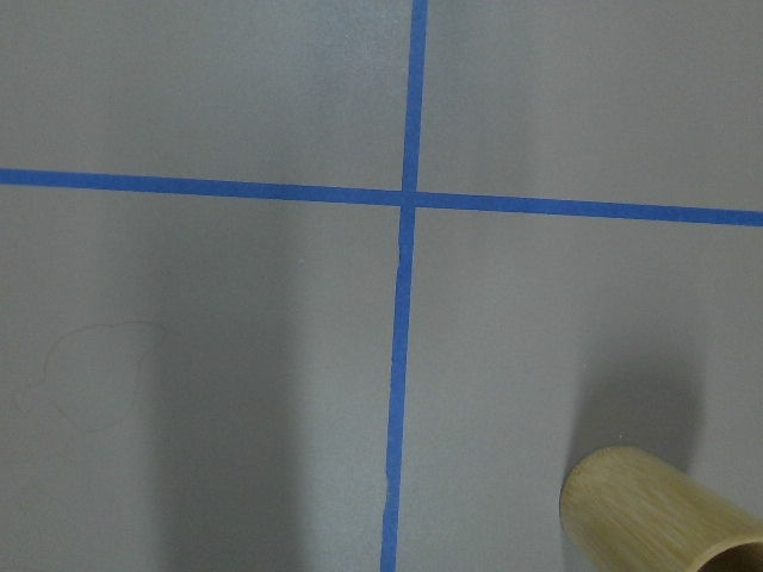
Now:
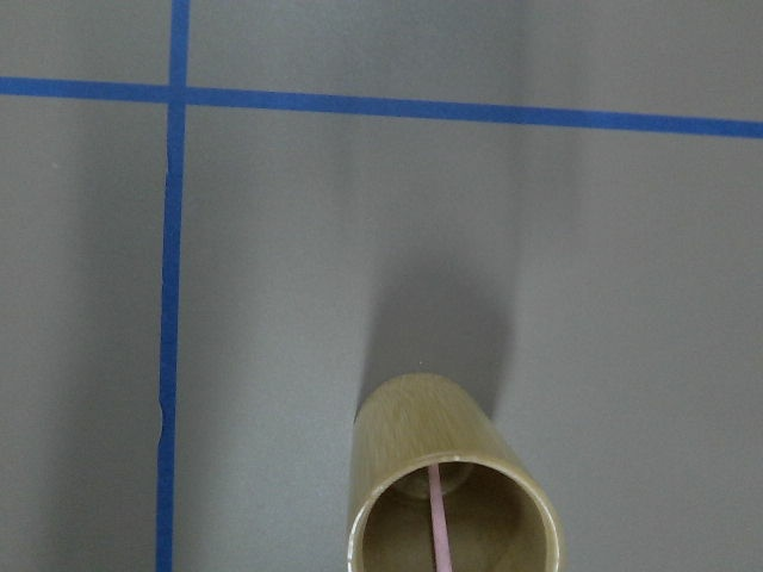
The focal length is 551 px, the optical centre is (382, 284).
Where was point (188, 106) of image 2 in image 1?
[418, 209]
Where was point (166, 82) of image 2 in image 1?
[400, 188]
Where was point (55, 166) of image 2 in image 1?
[299, 261]
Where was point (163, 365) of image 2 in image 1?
[391, 439]
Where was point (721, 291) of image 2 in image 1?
out of view
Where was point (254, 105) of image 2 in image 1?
[476, 208]
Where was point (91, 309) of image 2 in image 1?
[327, 389]
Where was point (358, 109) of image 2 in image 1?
[566, 210]
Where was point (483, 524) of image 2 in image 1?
out of view
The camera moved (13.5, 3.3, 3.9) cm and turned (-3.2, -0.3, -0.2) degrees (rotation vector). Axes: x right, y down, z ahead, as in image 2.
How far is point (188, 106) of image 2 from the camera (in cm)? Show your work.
In image 1: (418, 209)
Lens distortion: small
Without the rotation = (418, 209) rotated by (3.2, 0.3, 0.2) degrees = (422, 177)
Disparity in x = 422 - 188 = 234 px
Pixels from centre = 422 - 382 = 40 px
Depth = (focal length * move right - pixels from centre * move ahead) / disparity = (551 * 13.5 - 40 * 3.9) / 234 = (7438.5 - 156) / 234 = 7282.5 / 234 = 31.1 cm
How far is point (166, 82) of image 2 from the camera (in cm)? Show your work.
In image 1: (400, 188)
Lens distortion: small
Without the rotation = (400, 188) rotated by (3.2, 0.3, 0.2) degrees = (404, 156)
Disparity in x = 404 - 166 = 238 px
Pixels from centre = 404 - 382 = 22 px
Depth = (focal length * move right - pixels from centre * move ahead) / disparity = (551 * 13.5 - 22 * 3.9) / 238 = (7438.5 - 85.8) / 238 = 7352.7 / 238 = 30.9 cm
